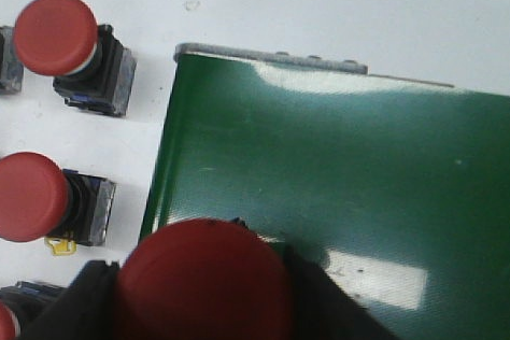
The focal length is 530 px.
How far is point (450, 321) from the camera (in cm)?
19.1
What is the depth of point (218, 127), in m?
0.22
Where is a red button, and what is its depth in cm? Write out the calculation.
Position in the image: (23, 194)
Endpoints: (23, 153), (23, 241)
Size in pixels = 241 − 153 = 88 px
True size ≈ 3.7 cm
Depth = focal length × true size ÷ size in pixels = 530 × 3.7 ÷ 88 = 22.3 cm
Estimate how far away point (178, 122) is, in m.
0.22
